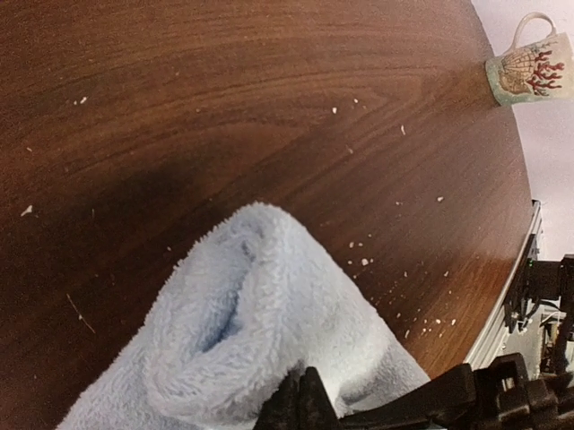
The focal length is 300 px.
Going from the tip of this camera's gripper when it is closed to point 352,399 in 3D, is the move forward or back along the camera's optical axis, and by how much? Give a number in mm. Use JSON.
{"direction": "forward", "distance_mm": 31}

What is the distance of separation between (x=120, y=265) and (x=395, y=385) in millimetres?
134

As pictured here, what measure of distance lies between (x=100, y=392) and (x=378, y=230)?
167mm

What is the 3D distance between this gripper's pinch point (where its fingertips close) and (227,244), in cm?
5.2

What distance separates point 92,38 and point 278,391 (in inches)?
5.93

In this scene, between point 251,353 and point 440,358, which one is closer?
point 251,353

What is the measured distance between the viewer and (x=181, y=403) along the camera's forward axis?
7.2cm

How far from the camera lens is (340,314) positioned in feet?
0.34

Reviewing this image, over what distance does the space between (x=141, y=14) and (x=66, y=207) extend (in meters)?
0.09

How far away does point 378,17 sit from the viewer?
19.7cm

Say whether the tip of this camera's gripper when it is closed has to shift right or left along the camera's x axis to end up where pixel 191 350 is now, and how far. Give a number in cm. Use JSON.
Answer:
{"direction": "left", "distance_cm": 3.1}

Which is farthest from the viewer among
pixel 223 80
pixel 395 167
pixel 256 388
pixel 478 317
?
pixel 478 317

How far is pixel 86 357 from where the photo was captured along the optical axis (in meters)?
0.09

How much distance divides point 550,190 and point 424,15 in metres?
0.46

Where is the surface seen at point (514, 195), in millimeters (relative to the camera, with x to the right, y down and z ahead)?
(330, -42, 370)

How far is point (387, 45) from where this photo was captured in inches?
7.87

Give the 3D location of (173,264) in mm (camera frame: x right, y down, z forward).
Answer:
(-49, 16, 114)

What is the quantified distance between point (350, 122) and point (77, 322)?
0.17 m

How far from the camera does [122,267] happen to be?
0.10 metres

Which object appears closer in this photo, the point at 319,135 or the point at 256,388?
the point at 256,388

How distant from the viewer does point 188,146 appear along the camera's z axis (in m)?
0.12

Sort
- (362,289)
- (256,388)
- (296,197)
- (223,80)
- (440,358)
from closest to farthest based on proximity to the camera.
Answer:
1. (256,388)
2. (223,80)
3. (296,197)
4. (362,289)
5. (440,358)

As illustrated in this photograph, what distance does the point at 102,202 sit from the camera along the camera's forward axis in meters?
0.10

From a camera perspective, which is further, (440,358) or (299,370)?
(440,358)

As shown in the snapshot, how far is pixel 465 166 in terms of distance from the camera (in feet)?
0.86

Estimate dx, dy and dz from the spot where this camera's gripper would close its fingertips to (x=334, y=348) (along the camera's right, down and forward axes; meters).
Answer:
(0.013, -0.009, 0.008)

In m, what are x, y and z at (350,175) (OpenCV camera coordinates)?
(0.032, -0.028, 0.170)
